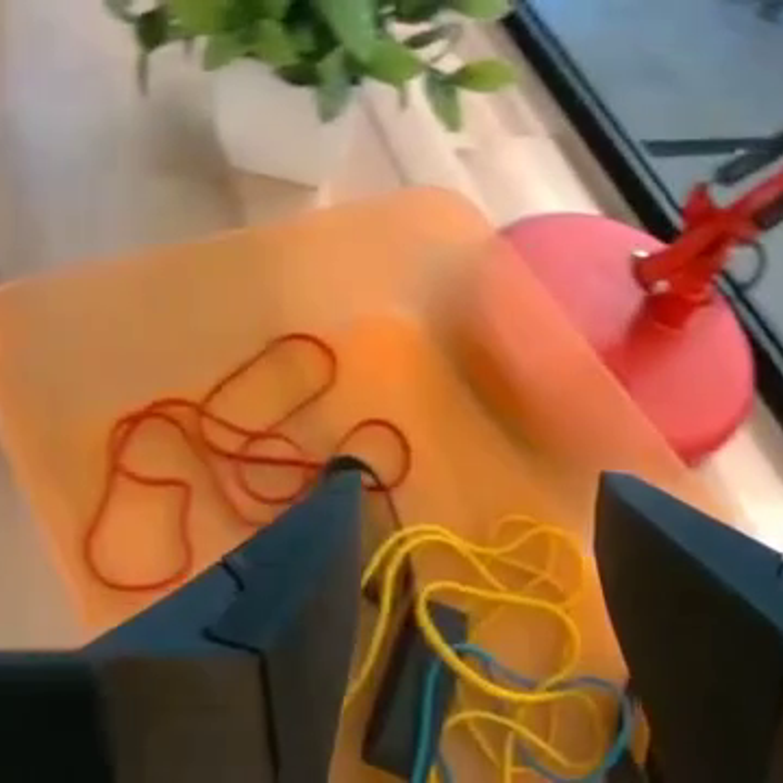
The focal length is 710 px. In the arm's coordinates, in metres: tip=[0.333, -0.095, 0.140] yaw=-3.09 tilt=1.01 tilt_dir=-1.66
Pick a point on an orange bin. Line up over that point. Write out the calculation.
Orange bin: at (390, 275)
Going straight down, the gripper lands at: (353, 714)
Offset right in the picture ≈ 0.001 m
Offset up in the picture ≈ 0.174 m
Picture right, in the arm's axes = (cos(yaw), sin(yaw)) = (cos(-3.09), sin(-3.09)) = (-0.999, -0.052)
Picture up, in the arm's axes = (-sin(yaw), cos(yaw)) = (0.052, -0.999)
Move = offset right × picture right + offset up × picture up = 0.001 × (-0.999, -0.052) + 0.174 × (0.052, -0.999) = (0.008, -0.174) m
Goal = tip + move = (0.333, -0.095) + (0.008, -0.174) = (0.341, -0.269) m
Distance to move = √(0.008² + (-0.174)²) = 0.174 m
Lined up before the move (within 0.02 m)? 0.174 ≥ 0.02, so no
